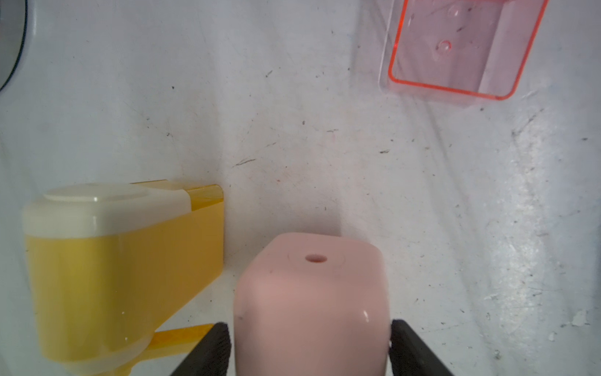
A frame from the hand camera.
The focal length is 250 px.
Please tell me the depth of the surface at (x=241, y=289) as seen from the camera. (in cm) No need to be exact.
Answer:
8 centimeters
Tell me how far into the scene the pencil sharpener at pixel (x=311, y=313) sits, measured from the camera. (in cm) No need to be exact.
Answer:
7 centimeters
Which one's further back, the surface at (x=47, y=283) or the surface at (x=392, y=167)?
Answer:
the surface at (x=392, y=167)
What depth does the camera see the surface at (x=485, y=231) at (cm)? No need to be exact.
Answer:
13 centimeters
Is the surface at (x=334, y=308) or the surface at (x=132, y=149) the nearer one?
Answer:
the surface at (x=334, y=308)
Estimate the distance between the camera and the surface at (x=70, y=123). (in cm) No need to be exact.
Answer:
17 centimeters
